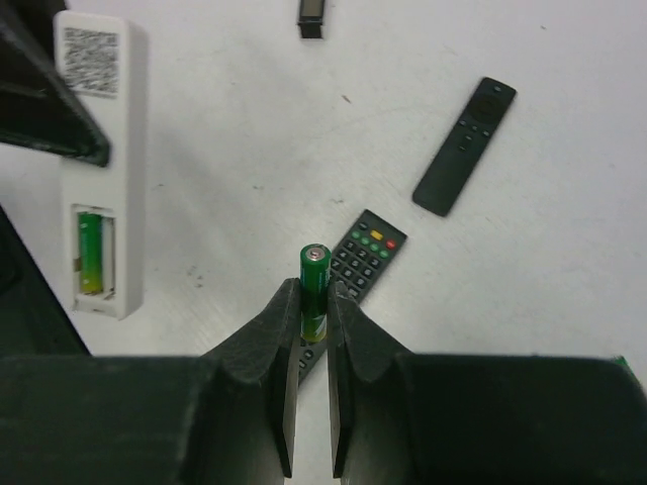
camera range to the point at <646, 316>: 33.0 centimeters
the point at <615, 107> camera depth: 38.4 centimeters
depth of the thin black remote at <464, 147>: 37.1 centimeters
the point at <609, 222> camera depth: 35.4 centimeters
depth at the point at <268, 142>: 40.4 centimeters
